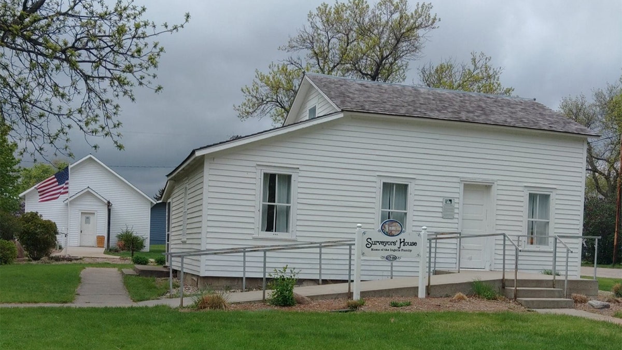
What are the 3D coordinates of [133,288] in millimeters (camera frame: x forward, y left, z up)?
(15148, 4207, -2678)

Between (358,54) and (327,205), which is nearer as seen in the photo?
(327,205)

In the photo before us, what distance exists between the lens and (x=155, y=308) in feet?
35.3

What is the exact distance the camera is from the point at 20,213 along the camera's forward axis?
48.3 metres

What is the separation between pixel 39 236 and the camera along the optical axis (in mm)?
26906

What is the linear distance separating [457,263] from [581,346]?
8100 mm

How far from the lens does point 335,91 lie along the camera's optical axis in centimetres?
1697

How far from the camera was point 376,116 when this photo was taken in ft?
51.0

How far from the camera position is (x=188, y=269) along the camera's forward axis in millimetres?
16359

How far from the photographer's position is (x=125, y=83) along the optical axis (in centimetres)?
1193

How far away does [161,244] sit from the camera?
56.9 m

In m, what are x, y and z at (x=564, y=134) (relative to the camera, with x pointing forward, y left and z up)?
(16.72, -6.64, 1.07)

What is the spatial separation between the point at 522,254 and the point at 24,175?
63.7 m

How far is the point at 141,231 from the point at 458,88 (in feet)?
73.5

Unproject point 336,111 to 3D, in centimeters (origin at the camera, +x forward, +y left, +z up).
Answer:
(1603, -64, 160)

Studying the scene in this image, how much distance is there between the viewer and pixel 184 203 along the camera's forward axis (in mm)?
17812

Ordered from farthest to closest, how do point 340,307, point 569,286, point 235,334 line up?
point 569,286 → point 340,307 → point 235,334

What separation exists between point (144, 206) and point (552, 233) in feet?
103

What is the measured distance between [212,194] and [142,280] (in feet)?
14.0

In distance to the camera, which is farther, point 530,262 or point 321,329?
point 530,262

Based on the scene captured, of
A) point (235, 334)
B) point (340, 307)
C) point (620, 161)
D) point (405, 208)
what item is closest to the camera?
point (235, 334)

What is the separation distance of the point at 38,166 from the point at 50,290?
6255 centimetres

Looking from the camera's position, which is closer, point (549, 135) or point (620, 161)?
point (549, 135)
